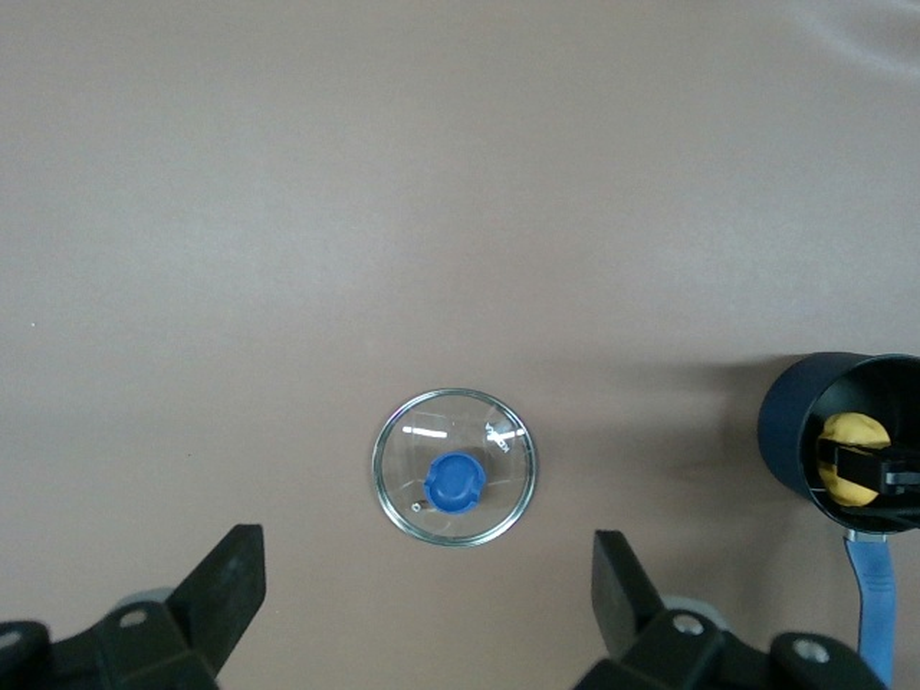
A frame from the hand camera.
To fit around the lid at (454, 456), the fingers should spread 17 cm.
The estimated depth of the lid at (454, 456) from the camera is 53 cm.
